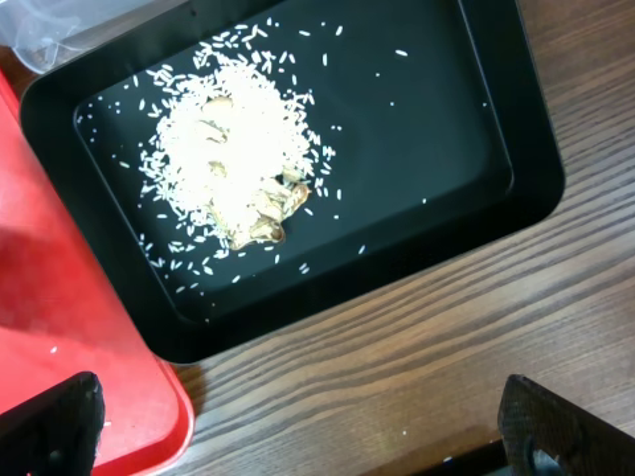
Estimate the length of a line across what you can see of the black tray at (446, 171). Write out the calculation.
Actual size ~ 27.0 cm
Opposite edges: (81, 227), (527, 45)
Apparent size = sqrt((527 - 81)**2 + (227 - 45)**2) = 482 px
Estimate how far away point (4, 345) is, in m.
0.307
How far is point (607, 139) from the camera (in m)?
0.274
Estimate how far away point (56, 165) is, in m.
0.247
